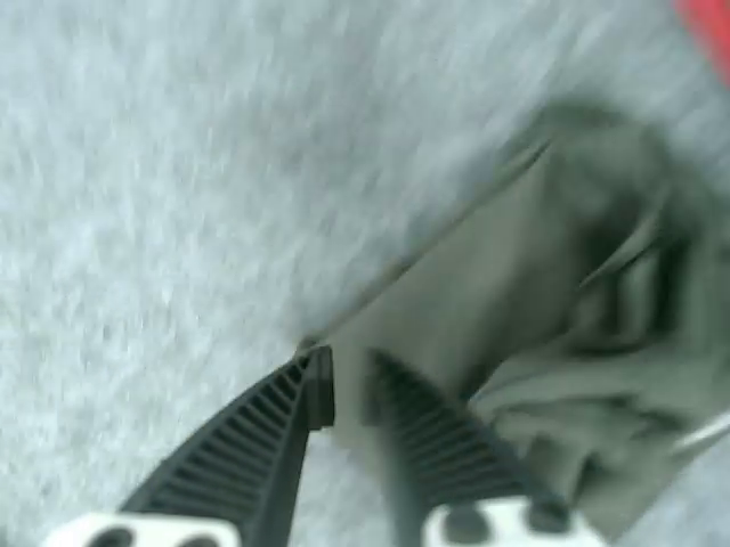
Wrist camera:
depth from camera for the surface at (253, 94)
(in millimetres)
Maybe 220 millimetres.
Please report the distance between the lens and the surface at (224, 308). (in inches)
Somewhere near 8.7 inches.
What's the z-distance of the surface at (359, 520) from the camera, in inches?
The camera is 8.5 inches from the surface at (359, 520).
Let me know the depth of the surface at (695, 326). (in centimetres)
Roughly 18.6 centimetres.
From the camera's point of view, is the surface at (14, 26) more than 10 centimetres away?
Yes
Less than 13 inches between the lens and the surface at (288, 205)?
Yes
